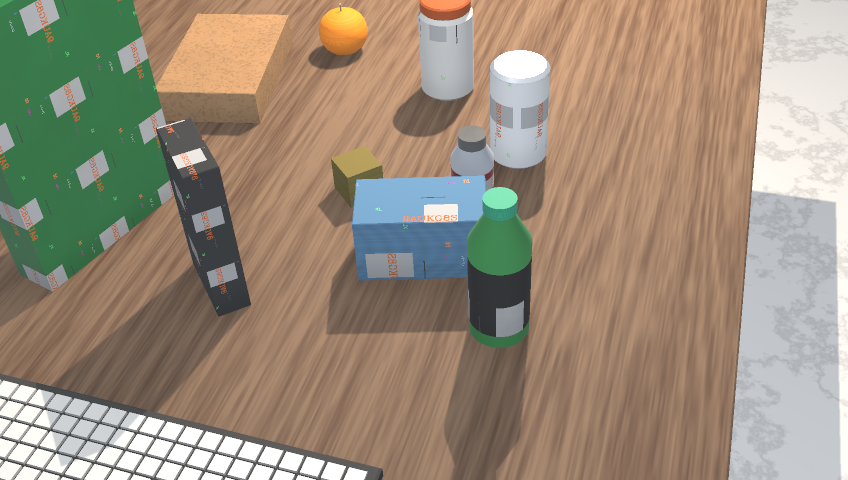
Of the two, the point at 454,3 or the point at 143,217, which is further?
the point at 454,3

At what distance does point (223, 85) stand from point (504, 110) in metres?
0.365

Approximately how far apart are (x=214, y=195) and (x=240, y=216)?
0.679 feet

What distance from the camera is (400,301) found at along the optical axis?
38.48 inches

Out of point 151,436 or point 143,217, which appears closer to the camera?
point 151,436

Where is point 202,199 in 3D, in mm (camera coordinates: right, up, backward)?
(-199, 36, -879)

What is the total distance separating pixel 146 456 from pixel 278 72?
61.8 centimetres

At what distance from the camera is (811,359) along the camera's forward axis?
66.00 inches

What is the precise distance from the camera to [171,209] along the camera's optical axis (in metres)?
1.103

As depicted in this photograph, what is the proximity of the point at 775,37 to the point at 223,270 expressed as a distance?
194.5 cm

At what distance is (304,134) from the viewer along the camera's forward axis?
1200 millimetres

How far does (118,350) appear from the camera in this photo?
94.5 centimetres

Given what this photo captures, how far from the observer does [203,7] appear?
1.456 m

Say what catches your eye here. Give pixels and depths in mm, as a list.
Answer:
- can (519, 108): 1069 mm
- bottle (499, 272): 860 mm

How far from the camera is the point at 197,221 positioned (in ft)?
2.922

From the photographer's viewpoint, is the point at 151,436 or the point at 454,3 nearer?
the point at 151,436

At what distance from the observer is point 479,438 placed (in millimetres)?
848

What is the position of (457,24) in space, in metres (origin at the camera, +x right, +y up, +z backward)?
(0.040, 0.257, -1.165)
